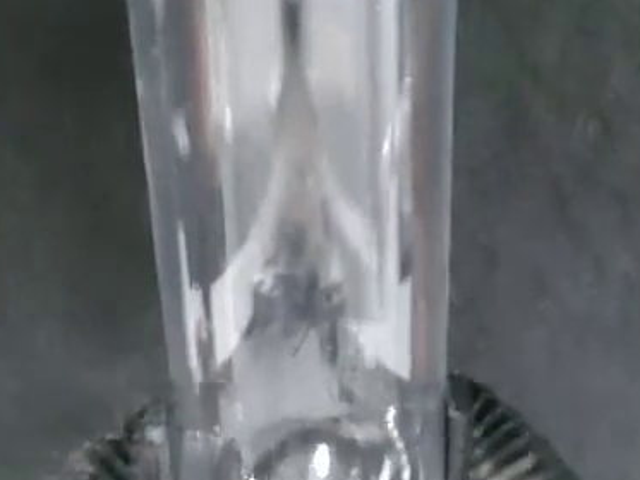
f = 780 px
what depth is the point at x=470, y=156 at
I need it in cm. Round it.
14 centimeters
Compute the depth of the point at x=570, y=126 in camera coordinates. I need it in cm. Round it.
14 centimeters
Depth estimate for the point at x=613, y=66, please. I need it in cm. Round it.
14 centimeters
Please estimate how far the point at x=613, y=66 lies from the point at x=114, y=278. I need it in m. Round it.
0.09 meters
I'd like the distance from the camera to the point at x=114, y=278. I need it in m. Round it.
0.14 meters
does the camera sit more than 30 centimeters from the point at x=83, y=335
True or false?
false
